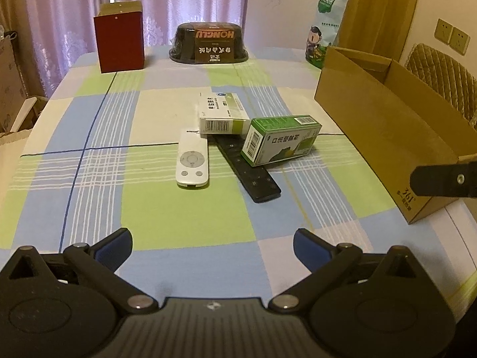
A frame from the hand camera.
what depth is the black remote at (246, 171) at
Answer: Approximately 0.31 meters.
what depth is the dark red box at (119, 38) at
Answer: Approximately 0.47 meters.
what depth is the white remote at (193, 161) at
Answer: Approximately 0.32 meters.
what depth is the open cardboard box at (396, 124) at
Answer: Approximately 0.28 meters.
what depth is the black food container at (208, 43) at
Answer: Approximately 0.55 meters.
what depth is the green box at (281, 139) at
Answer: Approximately 0.31 meters.
